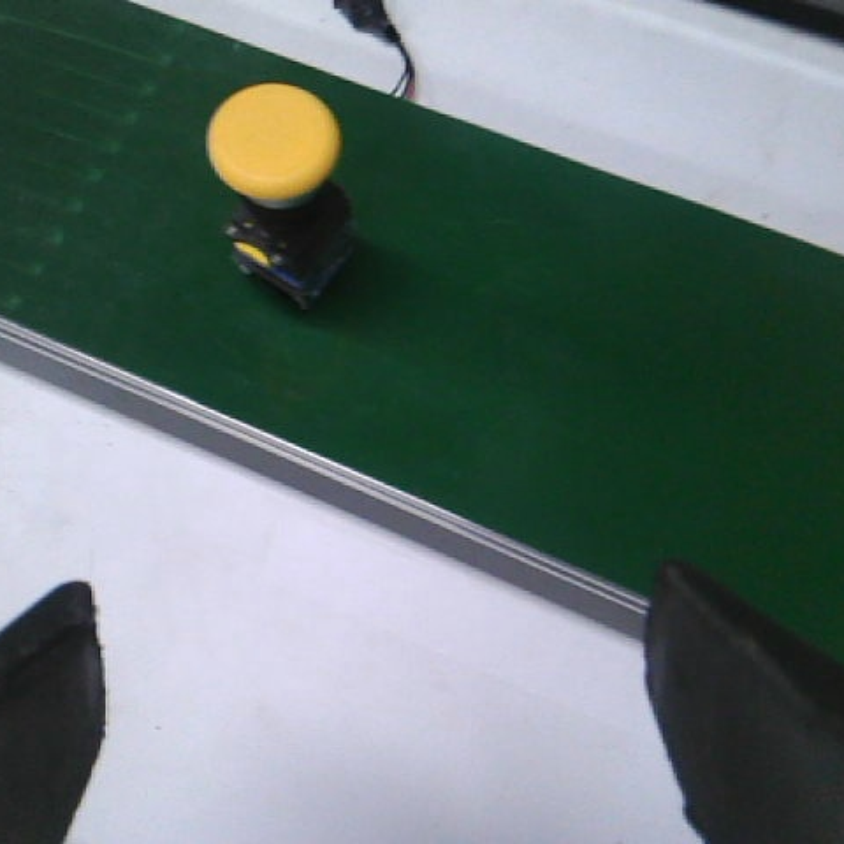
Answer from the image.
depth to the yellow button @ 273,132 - 24cm
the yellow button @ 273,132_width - 4cm
